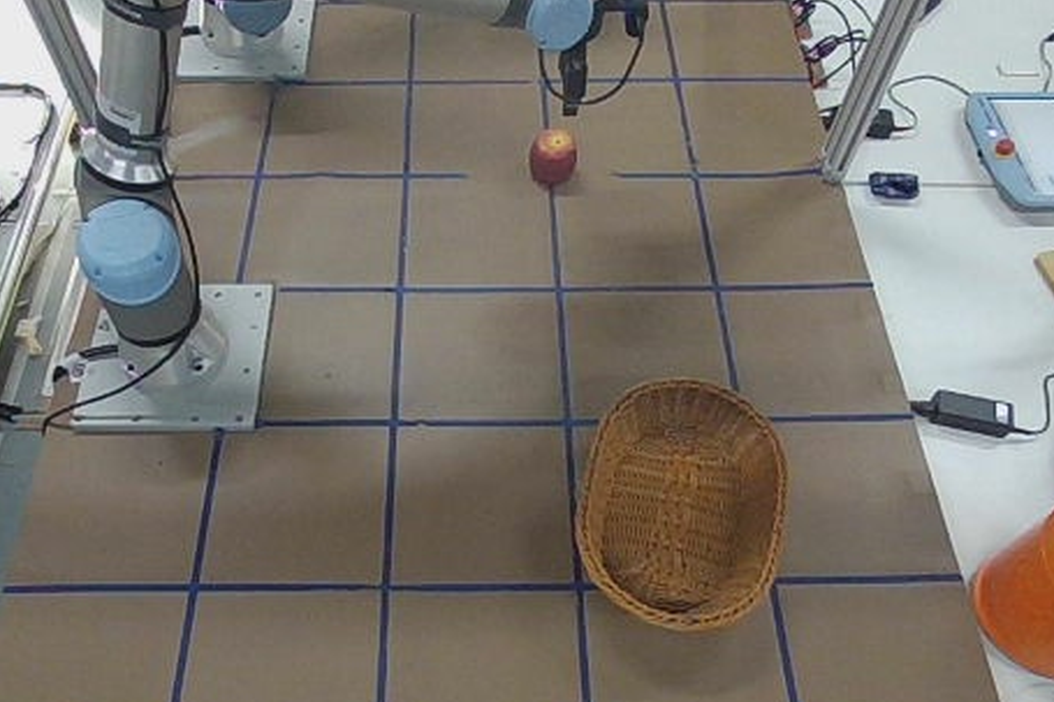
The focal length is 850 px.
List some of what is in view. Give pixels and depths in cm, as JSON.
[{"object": "black power adapter", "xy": [953, 411], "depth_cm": 125.3}]
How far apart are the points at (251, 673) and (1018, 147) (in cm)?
154.0
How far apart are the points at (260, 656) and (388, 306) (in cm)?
54.7
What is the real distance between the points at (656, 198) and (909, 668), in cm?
80.6
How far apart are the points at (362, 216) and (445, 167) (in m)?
0.174
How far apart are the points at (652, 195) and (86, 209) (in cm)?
84.9
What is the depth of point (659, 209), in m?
1.380
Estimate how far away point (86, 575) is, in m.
1.070
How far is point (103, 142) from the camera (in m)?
1.047
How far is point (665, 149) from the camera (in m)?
1.449
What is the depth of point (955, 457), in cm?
123.5
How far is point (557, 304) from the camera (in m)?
1.285
